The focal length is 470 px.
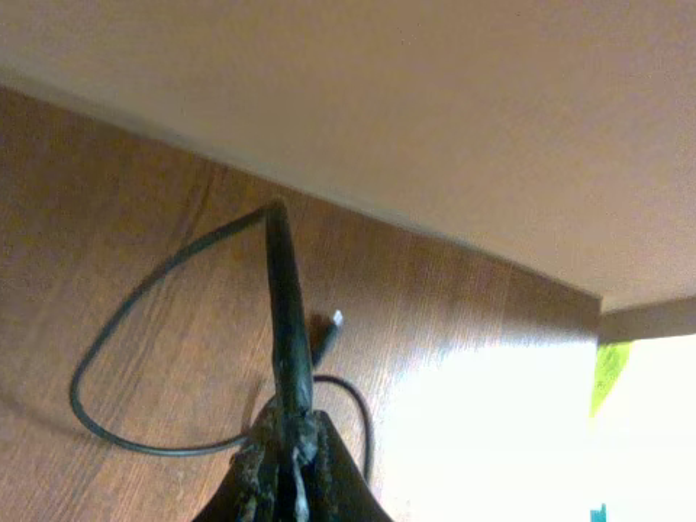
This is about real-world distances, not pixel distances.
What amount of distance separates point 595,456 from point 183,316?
0.381 meters

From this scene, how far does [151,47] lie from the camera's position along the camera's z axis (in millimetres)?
323

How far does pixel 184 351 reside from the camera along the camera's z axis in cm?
38.2

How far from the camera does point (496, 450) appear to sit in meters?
0.417

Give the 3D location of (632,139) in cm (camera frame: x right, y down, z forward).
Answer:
(16.4, -7.0, 28.9)

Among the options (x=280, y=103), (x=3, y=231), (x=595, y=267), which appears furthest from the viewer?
(x=595, y=267)

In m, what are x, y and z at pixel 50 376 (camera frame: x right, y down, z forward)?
(-0.239, 0.093, 0.353)

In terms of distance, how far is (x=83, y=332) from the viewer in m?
0.369

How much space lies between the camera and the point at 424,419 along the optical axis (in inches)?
16.15

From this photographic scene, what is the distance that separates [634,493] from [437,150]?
0.349 metres

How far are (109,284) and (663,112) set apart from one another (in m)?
0.402

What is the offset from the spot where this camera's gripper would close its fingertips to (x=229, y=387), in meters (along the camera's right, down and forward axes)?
(-0.088, 0.070, 0.288)

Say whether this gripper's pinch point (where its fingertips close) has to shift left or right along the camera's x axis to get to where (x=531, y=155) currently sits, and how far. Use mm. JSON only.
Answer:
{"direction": "right", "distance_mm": 130}

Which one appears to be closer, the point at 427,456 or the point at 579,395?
the point at 427,456

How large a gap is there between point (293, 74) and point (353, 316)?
21.1cm

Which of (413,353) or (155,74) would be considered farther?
(413,353)

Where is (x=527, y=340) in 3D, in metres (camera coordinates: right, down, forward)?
(0.165, 0.073, 0.455)

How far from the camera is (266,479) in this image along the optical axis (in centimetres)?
6.4

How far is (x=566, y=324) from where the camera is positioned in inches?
18.44

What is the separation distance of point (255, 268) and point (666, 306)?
0.369m

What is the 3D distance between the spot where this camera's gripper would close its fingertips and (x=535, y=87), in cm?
24.8

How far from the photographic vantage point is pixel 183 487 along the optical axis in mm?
352

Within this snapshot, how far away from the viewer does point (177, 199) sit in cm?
42.1

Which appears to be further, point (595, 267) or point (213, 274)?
point (595, 267)

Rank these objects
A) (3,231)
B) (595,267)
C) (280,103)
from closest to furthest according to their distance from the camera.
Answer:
1. (280,103)
2. (3,231)
3. (595,267)

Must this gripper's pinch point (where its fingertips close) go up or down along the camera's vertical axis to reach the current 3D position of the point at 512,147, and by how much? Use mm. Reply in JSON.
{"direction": "up", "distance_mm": 110}

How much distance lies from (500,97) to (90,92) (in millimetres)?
340
